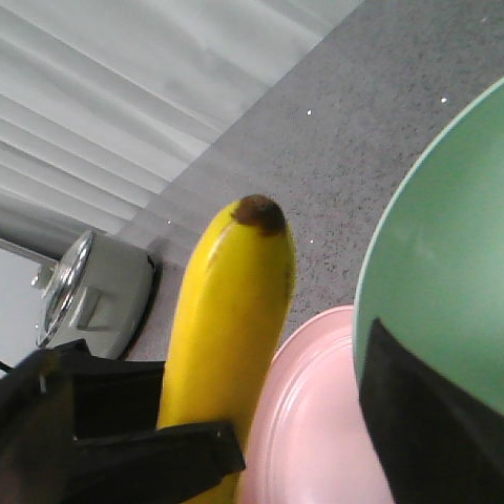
Q1. The plate at 309,454: still ahead of the fingertips after they advance 29 cm in the direction they face?
A1. No.

Q2. How much further along its pointing direction must the tool tip go to reach the level of the banana at 237,288? Report lengths in cm. Number only.
A2. 4.5

Q3. sideways move needed to align with the banana at 237,288? Report lengths in cm.
A3. 0.7 right

